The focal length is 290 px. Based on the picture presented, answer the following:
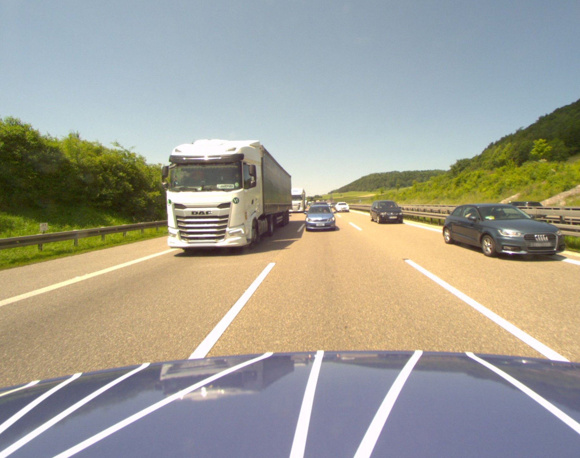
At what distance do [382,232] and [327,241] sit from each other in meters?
4.11

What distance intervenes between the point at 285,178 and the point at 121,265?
13060mm

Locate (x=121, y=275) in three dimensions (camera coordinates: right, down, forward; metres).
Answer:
(-4.10, 1.13, 7.83)

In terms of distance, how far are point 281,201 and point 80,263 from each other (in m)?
10.1

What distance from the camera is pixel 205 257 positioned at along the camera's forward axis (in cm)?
973

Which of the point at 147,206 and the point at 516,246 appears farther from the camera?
the point at 147,206

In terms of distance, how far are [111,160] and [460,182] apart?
76952 millimetres

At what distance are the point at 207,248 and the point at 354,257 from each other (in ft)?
14.4

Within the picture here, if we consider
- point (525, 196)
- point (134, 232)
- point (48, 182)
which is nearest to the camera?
point (134, 232)

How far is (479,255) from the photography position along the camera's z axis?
745 centimetres

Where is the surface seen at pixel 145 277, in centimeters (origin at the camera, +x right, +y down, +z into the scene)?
(-338, 113, 748)

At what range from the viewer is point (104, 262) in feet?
32.2

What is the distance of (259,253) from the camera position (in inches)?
403

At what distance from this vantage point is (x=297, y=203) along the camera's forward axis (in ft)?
153

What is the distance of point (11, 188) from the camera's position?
46.5ft

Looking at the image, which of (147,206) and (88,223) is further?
(147,206)

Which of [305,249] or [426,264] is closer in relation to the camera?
[426,264]

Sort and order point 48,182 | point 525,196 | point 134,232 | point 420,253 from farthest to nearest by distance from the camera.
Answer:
point 525,196 → point 48,182 → point 134,232 → point 420,253

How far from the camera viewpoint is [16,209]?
14309 millimetres

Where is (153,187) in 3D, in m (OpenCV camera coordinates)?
(-8.90, -2.85, 20.33)

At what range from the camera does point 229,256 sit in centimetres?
997

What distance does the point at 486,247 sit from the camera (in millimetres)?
7184

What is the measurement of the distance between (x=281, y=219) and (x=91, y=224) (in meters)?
10.00
